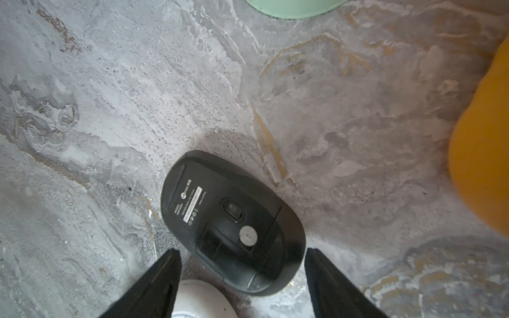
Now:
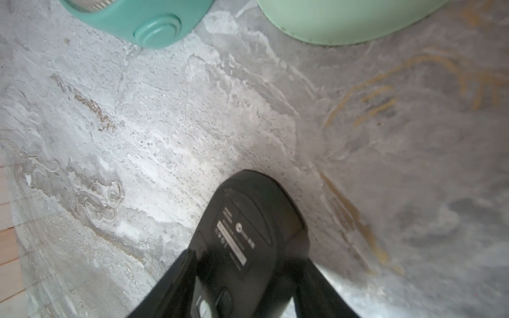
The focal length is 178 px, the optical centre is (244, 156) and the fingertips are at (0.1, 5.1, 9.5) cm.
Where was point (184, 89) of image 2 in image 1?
[158, 27]
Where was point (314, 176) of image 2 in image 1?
[248, 111]
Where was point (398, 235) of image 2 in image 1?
[294, 157]
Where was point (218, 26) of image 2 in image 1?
out of view
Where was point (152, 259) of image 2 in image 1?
[98, 183]
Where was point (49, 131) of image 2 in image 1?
out of view
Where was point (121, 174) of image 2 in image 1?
[78, 97]
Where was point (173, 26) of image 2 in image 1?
out of view
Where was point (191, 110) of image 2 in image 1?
[161, 46]
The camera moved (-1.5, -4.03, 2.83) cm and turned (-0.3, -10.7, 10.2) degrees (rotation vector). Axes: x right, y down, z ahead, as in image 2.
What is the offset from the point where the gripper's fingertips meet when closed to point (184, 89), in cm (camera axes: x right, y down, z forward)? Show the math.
In image 1: (158, 27)
Lens distortion: small, but non-square pixels can throw off triangulation
Depth ≈ 11.7 cm
Right of the camera ≈ -3.9 cm
Down from the camera ≈ -4.1 cm
From the fingertips = (right, down, depth) - fingertips = (-3.9, -4.1, 11.7) - (0.1, 5.1, 9.5) = (-4.0, -9.2, 2.2) cm
Is that point where the fingertips would close? no
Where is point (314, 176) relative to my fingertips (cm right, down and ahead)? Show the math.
In image 1: (248, 111)
Lens distortion: small, but non-square pixels can throw off triangulation
Depth ≈ 9.0 cm
Right of the camera = (x - centre x) * depth / focal length = (314 - 244) * 9.0 / 178 = 3.5 cm
Down from the camera = (y - centre y) * depth / focal length = (176 - 156) * 9.0 / 178 = 1.0 cm
From the fingertips = (right, down, depth) - fingertips = (3.5, 1.0, 9.0) - (0.1, 5.1, 9.5) = (3.4, -4.1, -0.5) cm
Is that point where the fingertips would close? no
